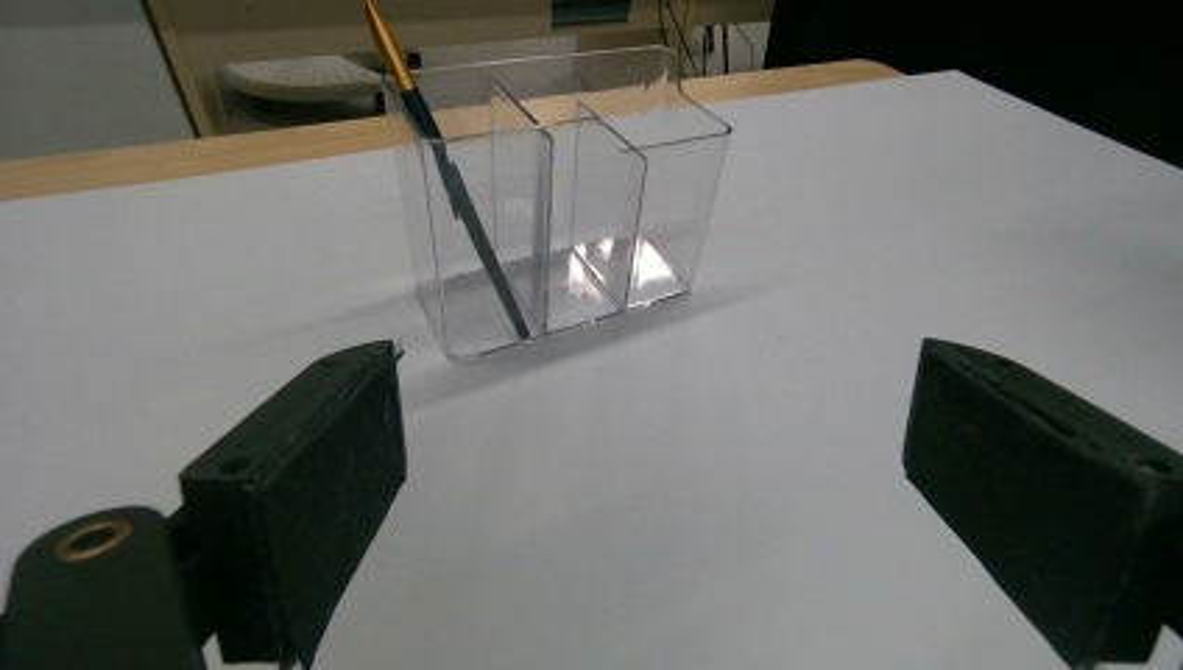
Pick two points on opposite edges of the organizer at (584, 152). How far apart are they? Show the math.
Actual size ≈ 11.5 cm
Edge pixels: (549, 57), (590, 322)
Size in pixels = √((590 - 549)² + (322 - 57)²) = 268 px
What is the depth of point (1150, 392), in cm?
27.9
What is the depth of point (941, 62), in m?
1.360
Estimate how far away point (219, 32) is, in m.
1.149
